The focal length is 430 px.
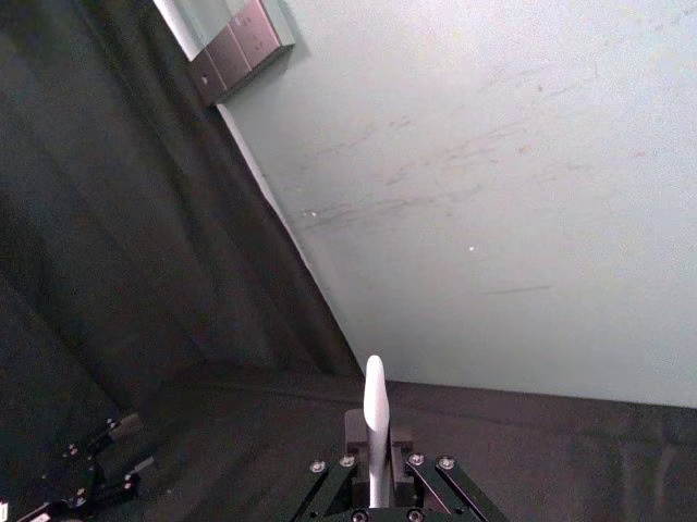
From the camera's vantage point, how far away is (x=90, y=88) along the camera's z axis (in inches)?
31.90

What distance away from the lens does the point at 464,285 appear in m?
0.79

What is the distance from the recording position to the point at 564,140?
1.884ft

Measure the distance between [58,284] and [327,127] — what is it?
0.59 meters

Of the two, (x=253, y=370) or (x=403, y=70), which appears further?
(x=253, y=370)

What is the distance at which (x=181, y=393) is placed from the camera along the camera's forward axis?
834 millimetres

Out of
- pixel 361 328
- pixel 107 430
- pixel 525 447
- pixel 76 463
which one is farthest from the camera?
pixel 361 328

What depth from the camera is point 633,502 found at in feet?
0.97

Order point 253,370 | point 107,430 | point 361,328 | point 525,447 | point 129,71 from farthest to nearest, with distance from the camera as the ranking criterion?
point 361,328 > point 129,71 > point 253,370 > point 107,430 > point 525,447

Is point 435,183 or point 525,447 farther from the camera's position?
point 435,183

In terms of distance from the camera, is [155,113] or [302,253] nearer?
[155,113]

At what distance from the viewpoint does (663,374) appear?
656mm

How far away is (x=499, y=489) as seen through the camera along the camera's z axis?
352mm

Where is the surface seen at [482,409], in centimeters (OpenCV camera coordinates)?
(13.7, 15.0, 43.3)

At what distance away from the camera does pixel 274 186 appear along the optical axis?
3.137 ft

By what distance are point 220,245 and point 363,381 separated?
52.0cm

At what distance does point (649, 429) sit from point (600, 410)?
0.04 metres

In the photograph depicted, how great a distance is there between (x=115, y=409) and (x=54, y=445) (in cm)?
11.2

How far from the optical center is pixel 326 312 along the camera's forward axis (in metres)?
1.01

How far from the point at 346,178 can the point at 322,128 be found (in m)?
0.10

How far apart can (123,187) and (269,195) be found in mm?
295

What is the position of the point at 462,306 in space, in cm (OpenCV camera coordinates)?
(21.7, 8.5, 81.4)

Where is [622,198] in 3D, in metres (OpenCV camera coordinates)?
(0.366, -0.084, 0.567)
